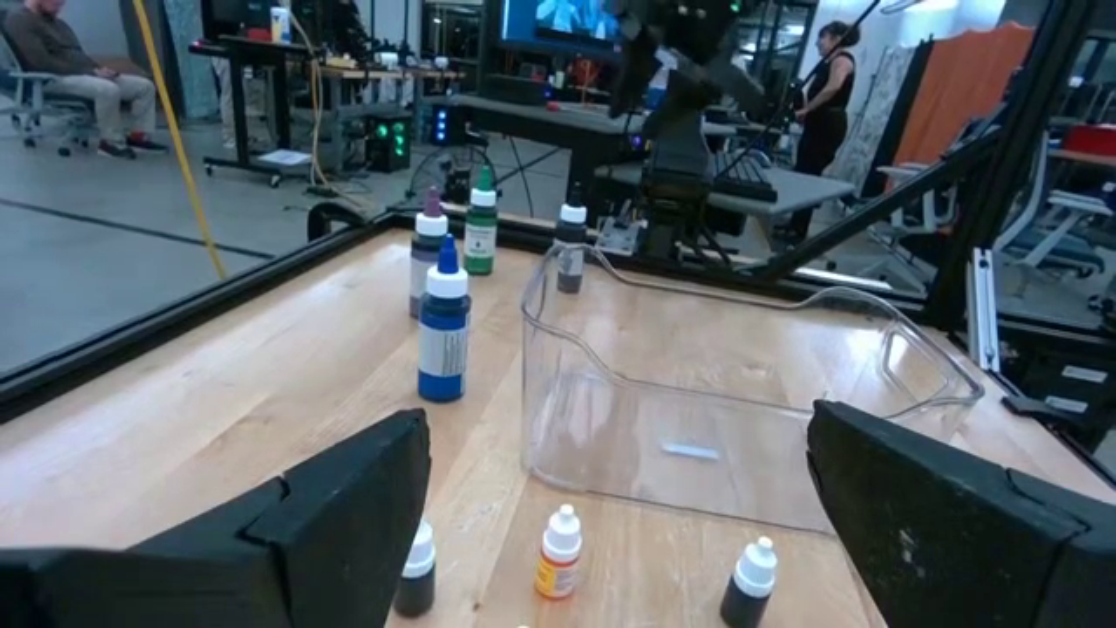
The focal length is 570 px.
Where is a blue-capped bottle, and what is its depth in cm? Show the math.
Position in the image: (443, 320)
Edge pixels: (420, 317), (467, 320)
Apparent size = sqrt((467 - 420)^2 + (320 - 317)^2) = 47 px
Real size ≈ 3.1 cm
Depth = focal length * real size / apparent size = 570 * 3.1 / 47 = 37.6 cm
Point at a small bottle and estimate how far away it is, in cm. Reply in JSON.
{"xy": [555, 574], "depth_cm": 26.1}
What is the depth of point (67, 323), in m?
1.966
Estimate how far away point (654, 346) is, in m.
0.541
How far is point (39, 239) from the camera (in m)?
2.597
